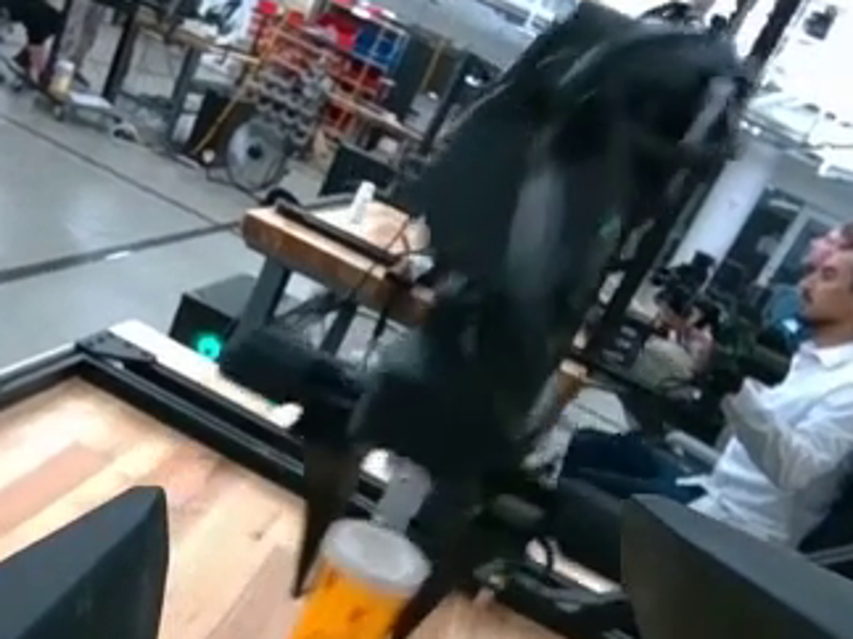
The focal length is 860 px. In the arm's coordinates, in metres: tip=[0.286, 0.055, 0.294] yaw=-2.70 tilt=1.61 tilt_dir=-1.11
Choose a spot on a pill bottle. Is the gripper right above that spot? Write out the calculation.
Pill bottle: pixel (349, 613)
Where the gripper would land: below the picture
Error right in the picture ≈ 0.053 m
Error up in the picture ≈ 0.208 m
Picture right, in the arm's axes = (cos(yaw), sin(yaw)) = (cos(-2.70), sin(-2.70)) = (-0.904, -0.427)
Picture up, in the arm's axes = (-sin(yaw), cos(yaw)) = (0.427, -0.904)
Move = error right × picture right + error up × picture up = 0.053 × (-0.904, -0.427) + 0.208 × (0.427, -0.904) = (0.041, -0.211) m
New position = tip + move = (0.286, 0.055) + (0.041, -0.211) = (0.327, -0.156) m
Length of the move = √(0.041² + (-0.211)²) = 0.215 m
Lined up (within 0.02 m)? 0.215 ≥ 0.02, so no
